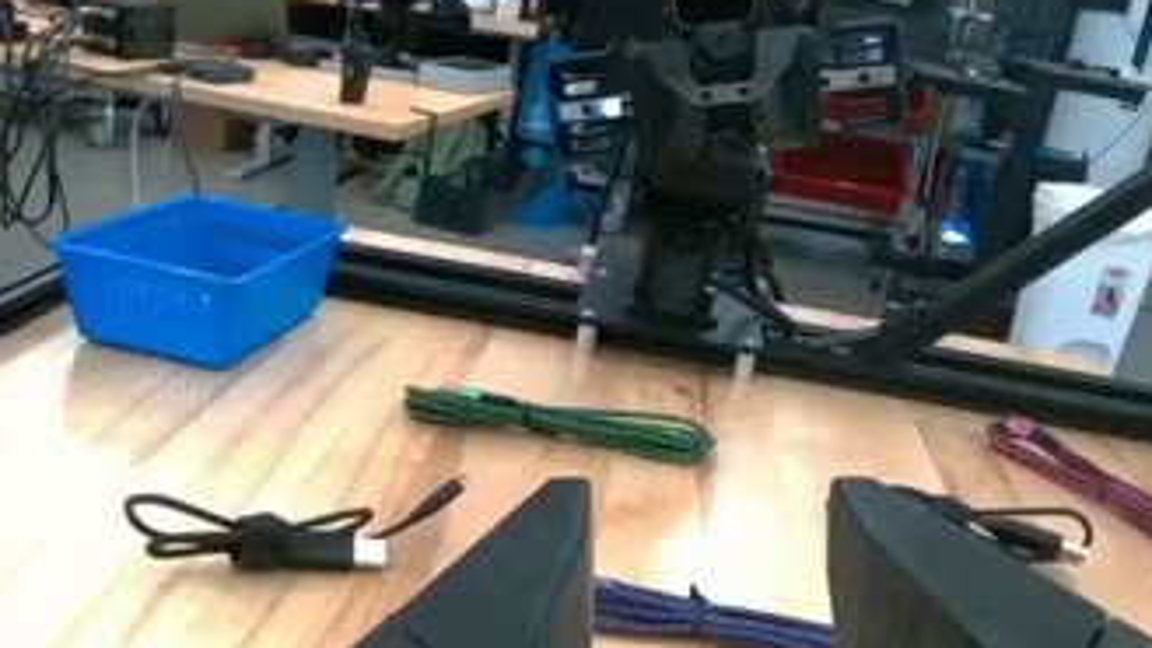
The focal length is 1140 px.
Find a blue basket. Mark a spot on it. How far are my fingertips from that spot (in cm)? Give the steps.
Where the fingertips would meet: at (720, 537), depth ≈ 11.0 cm
Blue basket: at (159, 299), depth ≈ 60.2 cm
Ahead = object depth - fingertip depth = 60.2 - 11.0 = 49.2 cm
Right of the fingertips ≈ -25.2 cm
Down from the fingertips ≈ -4.0 cm
Total distance = √(ahead² + right² + down²) = √(49.2² + (-25.2)² + (-4.0)²) = 55.4 cm
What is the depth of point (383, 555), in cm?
46.9
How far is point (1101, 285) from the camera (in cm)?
247.0
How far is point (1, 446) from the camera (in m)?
0.504
